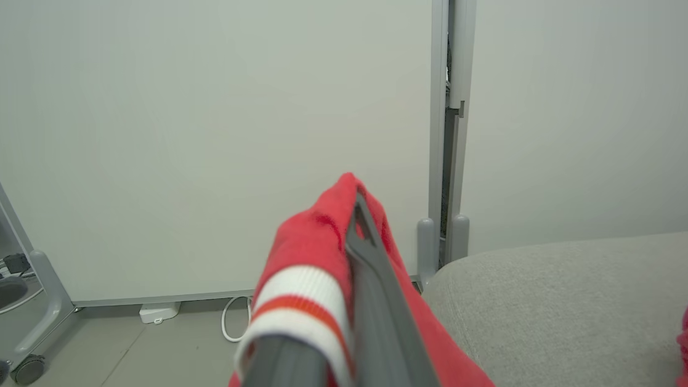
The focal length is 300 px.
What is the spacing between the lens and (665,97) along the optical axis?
583mm

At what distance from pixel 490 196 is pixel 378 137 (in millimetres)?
296

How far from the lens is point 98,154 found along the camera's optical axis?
61.8cm

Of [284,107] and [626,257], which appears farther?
[284,107]

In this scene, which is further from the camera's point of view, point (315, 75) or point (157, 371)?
point (157, 371)

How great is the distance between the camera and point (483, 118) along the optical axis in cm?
60.5

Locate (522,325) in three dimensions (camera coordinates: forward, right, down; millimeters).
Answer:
(287, 171, 127)

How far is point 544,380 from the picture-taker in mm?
237

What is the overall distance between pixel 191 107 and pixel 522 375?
64.6 cm

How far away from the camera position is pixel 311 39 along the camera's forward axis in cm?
53.8

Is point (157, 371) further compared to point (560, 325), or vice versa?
point (157, 371)

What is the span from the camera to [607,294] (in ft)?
0.972

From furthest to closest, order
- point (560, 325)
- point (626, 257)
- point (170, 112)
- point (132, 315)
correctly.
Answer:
point (132, 315) > point (170, 112) > point (626, 257) > point (560, 325)

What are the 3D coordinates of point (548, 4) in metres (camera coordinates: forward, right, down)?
(0.515, 0.368, -0.340)

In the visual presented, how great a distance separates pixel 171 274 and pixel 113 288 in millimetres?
170

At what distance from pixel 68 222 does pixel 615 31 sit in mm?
1226

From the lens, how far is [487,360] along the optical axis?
0.273m

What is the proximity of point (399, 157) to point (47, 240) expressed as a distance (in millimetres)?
862

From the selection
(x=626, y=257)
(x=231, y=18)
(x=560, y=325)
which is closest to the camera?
(x=560, y=325)

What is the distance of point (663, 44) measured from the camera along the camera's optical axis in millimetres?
539

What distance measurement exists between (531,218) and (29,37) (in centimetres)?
110.7

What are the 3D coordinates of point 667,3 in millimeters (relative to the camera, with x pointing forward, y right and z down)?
(509, 606, -355)

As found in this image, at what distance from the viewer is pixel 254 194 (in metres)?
0.665
